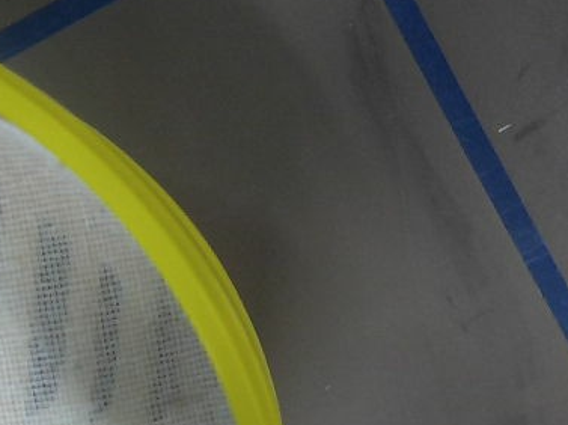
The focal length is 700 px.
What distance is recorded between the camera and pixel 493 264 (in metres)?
0.263

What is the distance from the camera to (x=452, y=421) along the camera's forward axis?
0.260m

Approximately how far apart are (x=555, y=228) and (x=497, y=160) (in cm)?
3.3

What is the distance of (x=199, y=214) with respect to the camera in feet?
0.822

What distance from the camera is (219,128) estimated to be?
0.827ft

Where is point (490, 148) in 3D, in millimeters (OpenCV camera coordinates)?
(75, -23, 264)

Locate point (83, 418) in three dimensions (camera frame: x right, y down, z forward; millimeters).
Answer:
(-46, 47, 153)

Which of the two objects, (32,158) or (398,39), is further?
(398,39)

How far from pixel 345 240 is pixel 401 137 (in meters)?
0.043

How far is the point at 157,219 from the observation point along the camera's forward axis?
0.110 m

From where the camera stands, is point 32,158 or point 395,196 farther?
point 395,196

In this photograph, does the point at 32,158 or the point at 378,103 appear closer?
the point at 32,158

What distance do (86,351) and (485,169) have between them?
0.554ft

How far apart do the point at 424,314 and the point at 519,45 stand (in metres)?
0.104

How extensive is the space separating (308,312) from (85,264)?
119 millimetres

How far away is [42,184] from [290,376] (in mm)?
136

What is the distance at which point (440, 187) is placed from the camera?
26.2 cm

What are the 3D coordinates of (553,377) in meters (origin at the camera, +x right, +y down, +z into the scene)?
(0.100, 0.062, 0.265)

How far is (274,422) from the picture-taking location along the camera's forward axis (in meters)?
0.123

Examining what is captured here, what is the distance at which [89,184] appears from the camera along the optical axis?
4.19 inches

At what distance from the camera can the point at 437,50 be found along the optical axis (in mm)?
263
